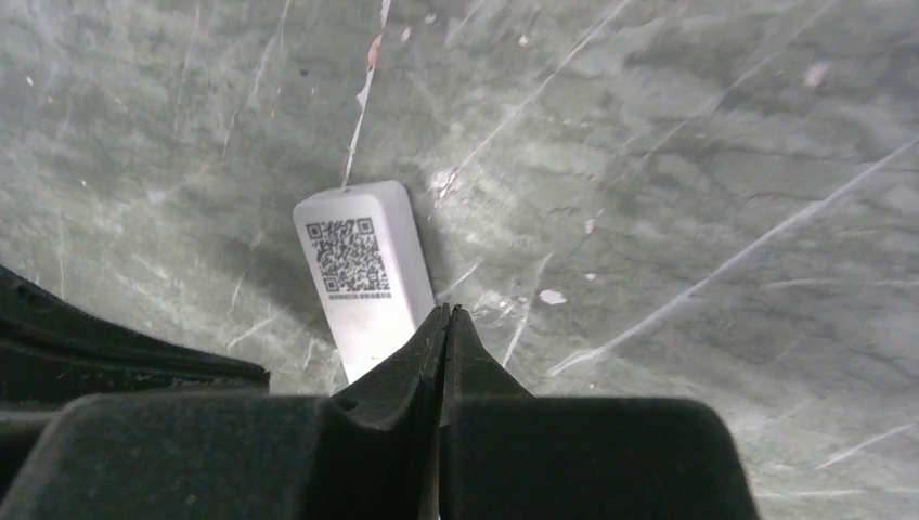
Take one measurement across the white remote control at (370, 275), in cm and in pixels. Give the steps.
True size ≈ 3.8 cm
Edges: (318, 293), (422, 258)
Size in the image = √((422 - 318)² + (293 - 258)²) = 110 px
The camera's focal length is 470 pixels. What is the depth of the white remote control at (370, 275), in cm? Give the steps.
Depth = focal length × true size / size in the image = 470 × 3.8 / 110 = 16.2 cm
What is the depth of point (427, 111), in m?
0.15
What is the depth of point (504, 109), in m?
0.14
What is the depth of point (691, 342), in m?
0.15
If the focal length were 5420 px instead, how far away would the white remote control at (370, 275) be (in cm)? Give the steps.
Depth = focal length × true size / size in the image = 5420 × 3.8 / 110 = 187.2 cm
